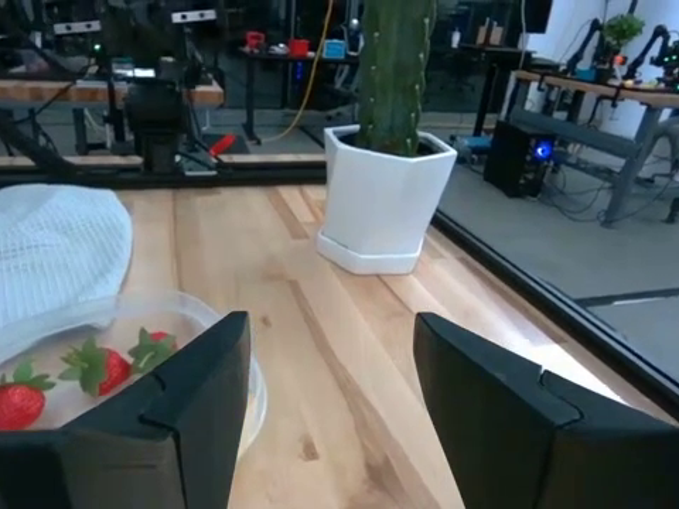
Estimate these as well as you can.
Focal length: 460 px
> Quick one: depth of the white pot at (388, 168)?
0.43m
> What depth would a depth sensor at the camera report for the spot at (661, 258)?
2.65m
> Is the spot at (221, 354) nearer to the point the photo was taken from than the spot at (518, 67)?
yes
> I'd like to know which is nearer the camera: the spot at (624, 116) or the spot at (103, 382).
the spot at (103, 382)
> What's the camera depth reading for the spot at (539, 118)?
3.36m
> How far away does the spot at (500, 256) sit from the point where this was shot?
0.53m
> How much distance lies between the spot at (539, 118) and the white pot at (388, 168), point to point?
3.35m
